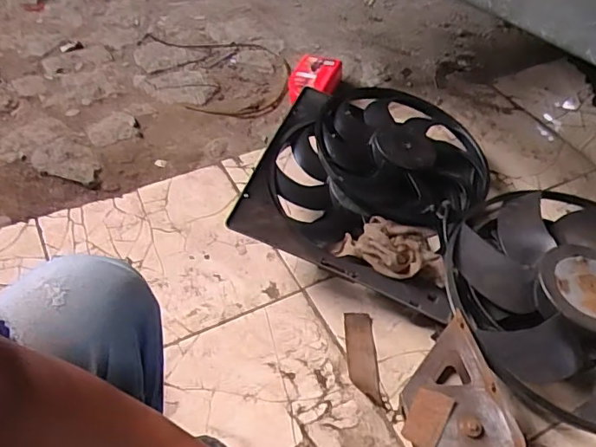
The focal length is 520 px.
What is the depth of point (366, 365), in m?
0.877
